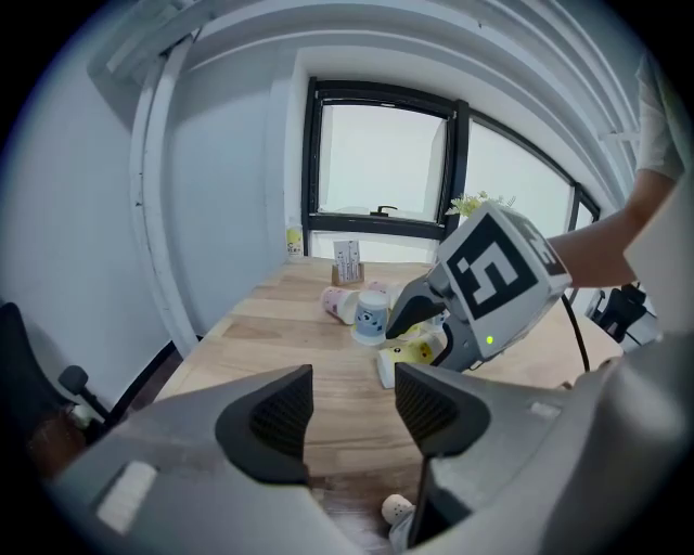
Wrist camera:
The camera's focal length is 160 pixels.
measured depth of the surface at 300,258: 27 inches.
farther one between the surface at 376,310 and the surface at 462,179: The surface at 462,179.
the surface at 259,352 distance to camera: 10 inches.
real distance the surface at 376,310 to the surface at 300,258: 20 inches.
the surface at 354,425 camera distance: 6 inches.
